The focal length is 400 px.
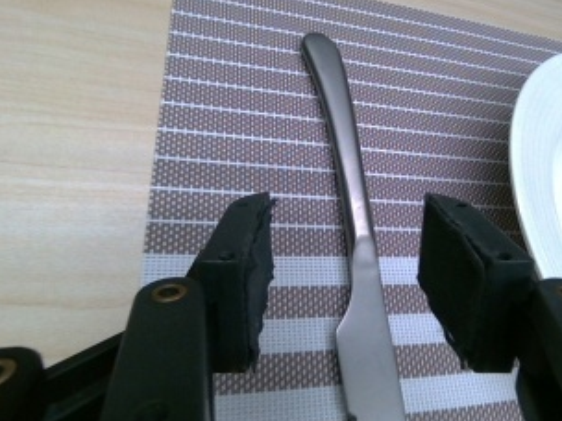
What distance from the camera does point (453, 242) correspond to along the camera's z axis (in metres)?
0.081

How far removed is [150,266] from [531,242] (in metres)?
0.130

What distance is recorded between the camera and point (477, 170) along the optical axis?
187 millimetres

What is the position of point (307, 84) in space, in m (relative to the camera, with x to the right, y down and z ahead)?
(0.013, -0.059, 0.185)

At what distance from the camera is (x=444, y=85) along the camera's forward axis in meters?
0.207

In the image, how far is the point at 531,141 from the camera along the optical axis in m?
0.158

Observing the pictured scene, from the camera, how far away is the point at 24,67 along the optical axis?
157mm

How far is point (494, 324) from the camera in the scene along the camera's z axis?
0.236 ft

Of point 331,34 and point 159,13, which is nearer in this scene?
point 159,13

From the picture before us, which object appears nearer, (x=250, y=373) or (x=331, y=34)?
(x=250, y=373)

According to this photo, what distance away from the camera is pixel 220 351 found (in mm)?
79

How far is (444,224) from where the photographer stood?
86 mm

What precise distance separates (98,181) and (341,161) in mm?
92

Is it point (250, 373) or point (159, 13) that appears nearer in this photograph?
point (250, 373)

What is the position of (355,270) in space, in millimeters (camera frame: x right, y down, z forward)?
(28, 23, 149)

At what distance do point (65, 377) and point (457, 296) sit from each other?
0.235 feet

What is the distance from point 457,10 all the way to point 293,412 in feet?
0.799

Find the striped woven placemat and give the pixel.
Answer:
[228,104]
